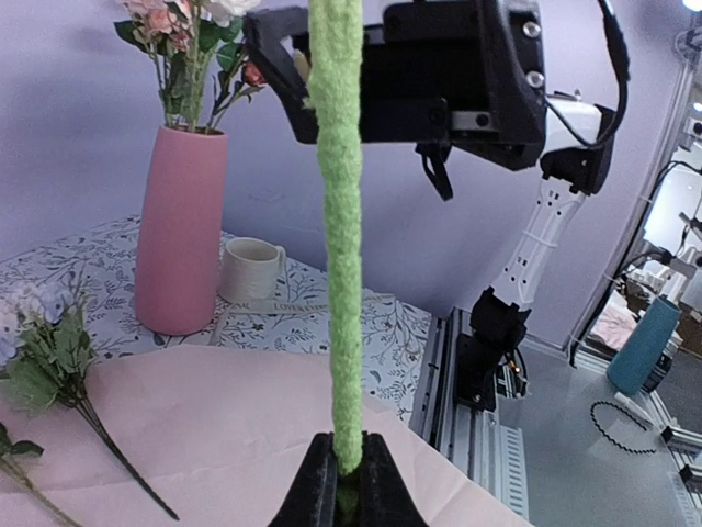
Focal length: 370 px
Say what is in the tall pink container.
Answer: flowers with green leaves
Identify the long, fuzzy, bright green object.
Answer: a fuzzy stem, like a pipe cleaner
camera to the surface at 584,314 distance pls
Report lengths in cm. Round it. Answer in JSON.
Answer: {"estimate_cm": 71}
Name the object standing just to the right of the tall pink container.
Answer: It is a cream mug.
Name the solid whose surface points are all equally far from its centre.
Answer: a sphere
